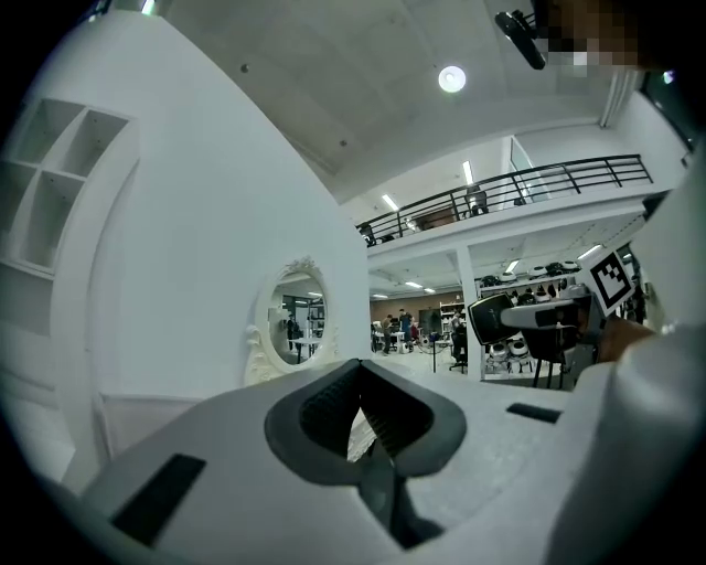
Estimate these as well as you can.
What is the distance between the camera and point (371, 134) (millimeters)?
3675 mm.
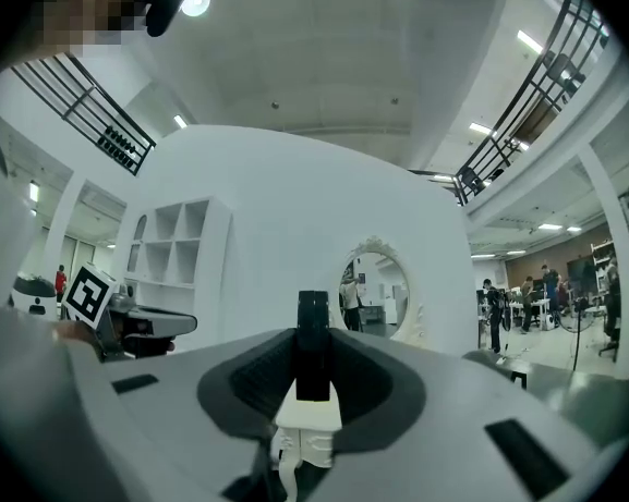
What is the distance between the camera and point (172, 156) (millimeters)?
1652 mm.
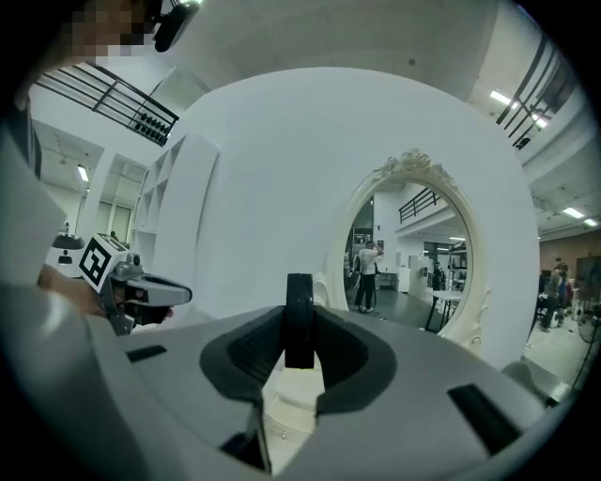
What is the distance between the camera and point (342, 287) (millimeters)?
388 mm.
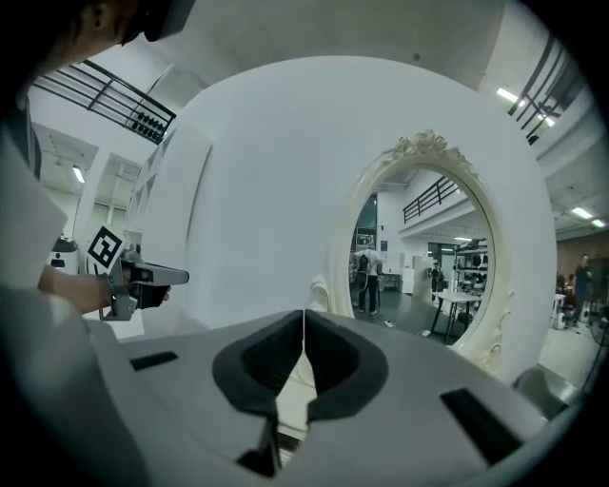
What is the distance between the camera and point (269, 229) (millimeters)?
503 mm.
